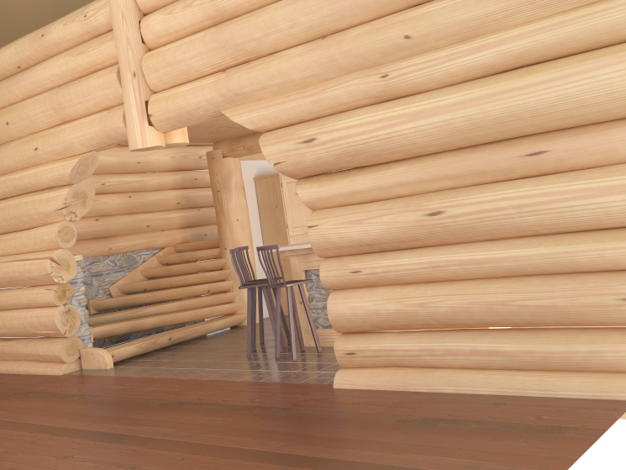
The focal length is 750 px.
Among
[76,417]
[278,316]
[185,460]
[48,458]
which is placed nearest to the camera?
[185,460]

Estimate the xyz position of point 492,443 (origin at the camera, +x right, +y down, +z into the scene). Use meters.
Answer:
(1.12, 1.30, 4.73)

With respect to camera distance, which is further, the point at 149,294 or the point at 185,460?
the point at 149,294

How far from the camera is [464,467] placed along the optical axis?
4.37m

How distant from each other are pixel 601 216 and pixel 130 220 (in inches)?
336

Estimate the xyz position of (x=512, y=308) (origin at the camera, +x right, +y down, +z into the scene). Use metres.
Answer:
(1.52, 0.56, 5.75)

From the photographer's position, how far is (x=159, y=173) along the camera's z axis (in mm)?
12831

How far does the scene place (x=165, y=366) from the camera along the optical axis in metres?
9.25

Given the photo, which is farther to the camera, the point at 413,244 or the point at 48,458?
the point at 413,244

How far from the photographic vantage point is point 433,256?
6.18 metres

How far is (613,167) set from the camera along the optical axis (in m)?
5.33

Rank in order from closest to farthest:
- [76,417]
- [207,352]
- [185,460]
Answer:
1. [185,460]
2. [76,417]
3. [207,352]

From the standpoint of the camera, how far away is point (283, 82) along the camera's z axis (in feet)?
23.0

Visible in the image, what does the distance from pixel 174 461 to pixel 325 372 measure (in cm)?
256

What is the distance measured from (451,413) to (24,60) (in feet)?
24.1

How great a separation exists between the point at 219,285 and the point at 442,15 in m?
7.20

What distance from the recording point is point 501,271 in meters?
5.85

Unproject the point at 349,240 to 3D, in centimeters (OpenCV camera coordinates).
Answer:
(32, 4, 664)

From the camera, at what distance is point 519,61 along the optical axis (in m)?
5.65

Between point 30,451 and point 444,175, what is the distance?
13.3ft

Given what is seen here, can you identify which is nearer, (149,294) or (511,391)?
(511,391)

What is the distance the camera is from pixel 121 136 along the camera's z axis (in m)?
8.59

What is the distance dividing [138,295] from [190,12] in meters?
5.35
